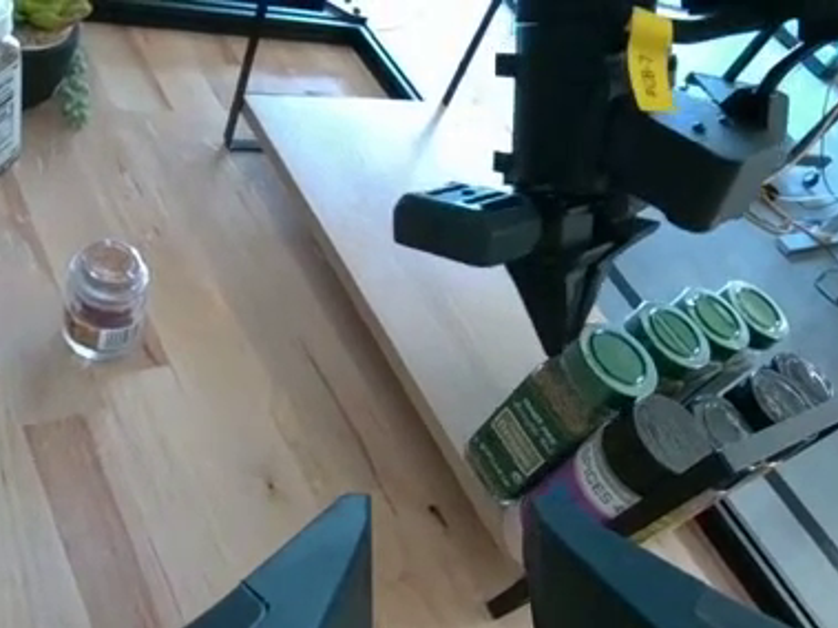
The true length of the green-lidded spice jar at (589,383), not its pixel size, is 11.2cm.
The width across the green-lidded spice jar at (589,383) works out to 4.1cm.
